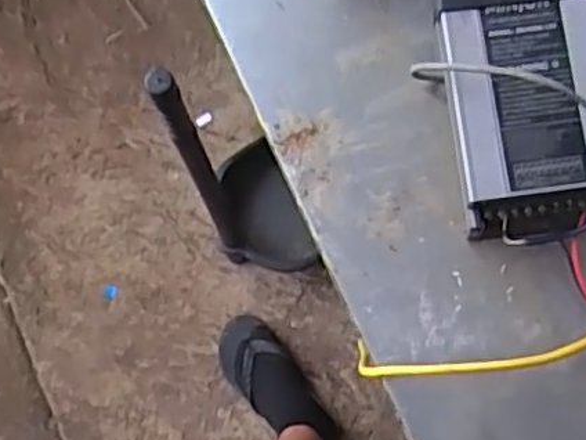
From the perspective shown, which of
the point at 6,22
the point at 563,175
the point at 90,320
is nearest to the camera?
the point at 563,175

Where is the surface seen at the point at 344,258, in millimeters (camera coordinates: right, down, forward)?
(38, 27, 572)

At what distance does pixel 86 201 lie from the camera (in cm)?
143.1

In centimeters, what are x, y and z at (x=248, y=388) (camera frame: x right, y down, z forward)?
(-7.3, 27.9, 132.5)

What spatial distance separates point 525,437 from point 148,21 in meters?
1.15

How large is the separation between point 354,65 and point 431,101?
66 mm

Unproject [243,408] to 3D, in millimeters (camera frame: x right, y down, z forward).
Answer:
(-79, 312, 1315)

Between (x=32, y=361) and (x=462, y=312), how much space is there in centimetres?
99.2

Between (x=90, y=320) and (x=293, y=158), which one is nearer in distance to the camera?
(x=293, y=158)

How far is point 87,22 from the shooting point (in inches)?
58.84

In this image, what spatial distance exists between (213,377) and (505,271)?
33.86 inches

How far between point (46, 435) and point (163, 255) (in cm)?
34.7

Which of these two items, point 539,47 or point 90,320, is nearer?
point 539,47

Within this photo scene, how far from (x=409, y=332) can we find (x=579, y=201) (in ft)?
0.49

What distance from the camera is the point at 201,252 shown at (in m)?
1.38

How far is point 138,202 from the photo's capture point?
1.42 meters

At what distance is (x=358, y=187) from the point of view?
58.4 cm

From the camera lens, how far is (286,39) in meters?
0.62

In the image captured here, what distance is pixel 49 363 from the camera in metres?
1.36

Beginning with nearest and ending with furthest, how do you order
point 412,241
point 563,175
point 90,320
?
1. point 563,175
2. point 412,241
3. point 90,320

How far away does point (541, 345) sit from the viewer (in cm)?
52.8

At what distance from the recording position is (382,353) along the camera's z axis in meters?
0.55

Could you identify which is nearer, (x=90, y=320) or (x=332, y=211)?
(x=332, y=211)
